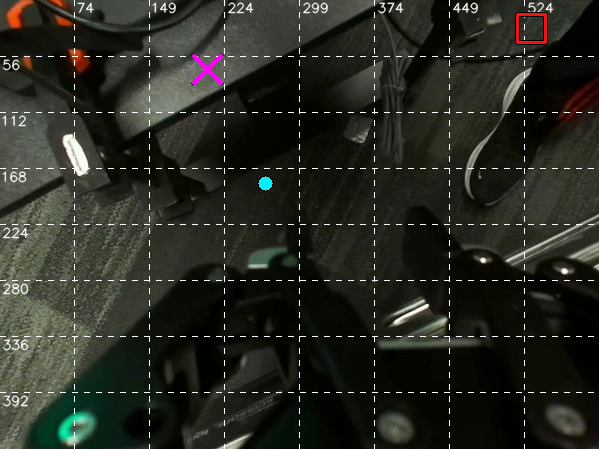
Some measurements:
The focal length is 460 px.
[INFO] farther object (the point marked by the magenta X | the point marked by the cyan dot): point marked by the cyan dot
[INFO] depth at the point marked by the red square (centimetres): 112.8
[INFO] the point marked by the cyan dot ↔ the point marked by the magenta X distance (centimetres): 81.9
